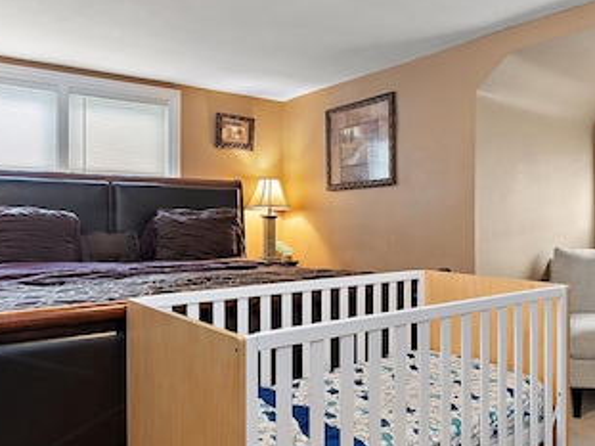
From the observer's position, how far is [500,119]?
345 centimetres

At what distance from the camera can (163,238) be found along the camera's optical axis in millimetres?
4075

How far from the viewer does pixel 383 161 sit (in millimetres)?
4033

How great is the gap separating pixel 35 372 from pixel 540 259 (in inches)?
127

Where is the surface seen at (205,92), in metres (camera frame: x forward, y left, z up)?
(4.88, 0.76, 1.12)

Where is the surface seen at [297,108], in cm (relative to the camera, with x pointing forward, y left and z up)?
(506, -3, 105)

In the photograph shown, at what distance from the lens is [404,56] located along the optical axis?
12.3ft

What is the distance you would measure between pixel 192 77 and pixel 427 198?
2.17 m

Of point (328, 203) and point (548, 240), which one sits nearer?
point (548, 240)

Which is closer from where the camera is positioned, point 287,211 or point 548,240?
point 548,240

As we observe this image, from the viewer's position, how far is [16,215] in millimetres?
3612

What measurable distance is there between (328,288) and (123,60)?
266 cm

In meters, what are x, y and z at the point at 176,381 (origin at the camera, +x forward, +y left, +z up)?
(1.44, 0.30, -0.40)

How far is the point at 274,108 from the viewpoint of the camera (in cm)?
523

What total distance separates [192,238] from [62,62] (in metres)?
1.56

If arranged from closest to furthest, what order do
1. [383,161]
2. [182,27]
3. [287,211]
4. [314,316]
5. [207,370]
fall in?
[207,370]
[314,316]
[182,27]
[383,161]
[287,211]

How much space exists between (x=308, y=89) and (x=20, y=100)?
216cm

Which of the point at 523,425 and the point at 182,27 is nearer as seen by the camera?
the point at 523,425

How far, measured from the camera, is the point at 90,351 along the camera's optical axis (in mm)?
1762

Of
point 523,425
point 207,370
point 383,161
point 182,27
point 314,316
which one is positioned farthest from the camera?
point 383,161

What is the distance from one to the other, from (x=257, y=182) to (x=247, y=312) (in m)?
3.00

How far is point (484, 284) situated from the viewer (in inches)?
85.9

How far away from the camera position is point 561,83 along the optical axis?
3500 mm
